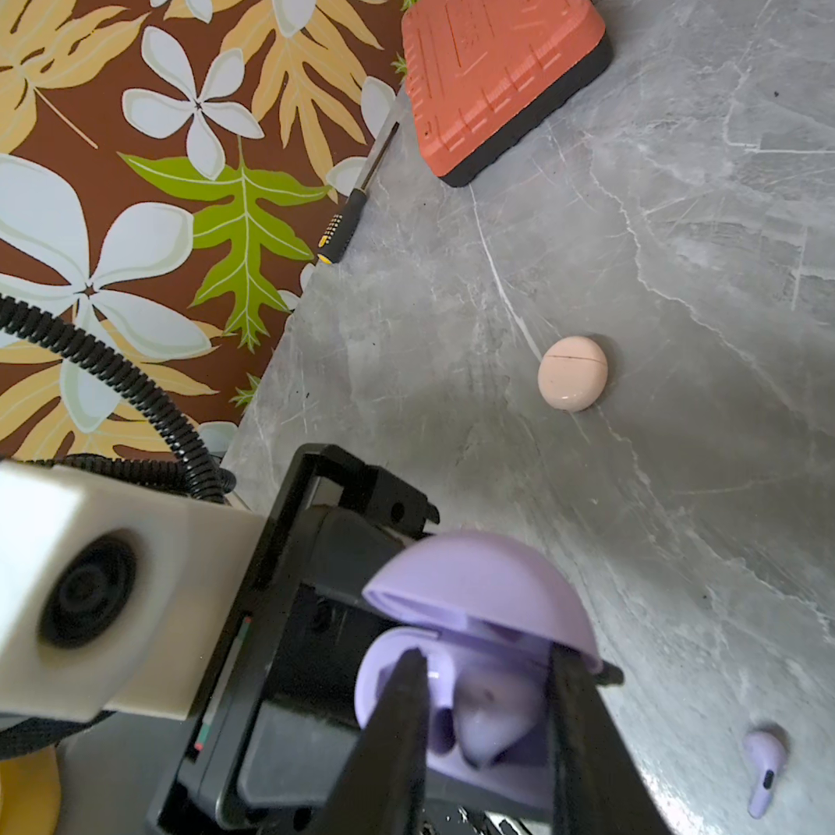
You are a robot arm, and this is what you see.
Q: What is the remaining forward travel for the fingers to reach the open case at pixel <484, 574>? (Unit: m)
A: 0.01 metres forward.
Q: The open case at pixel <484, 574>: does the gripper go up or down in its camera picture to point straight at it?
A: Up, in its own frame.
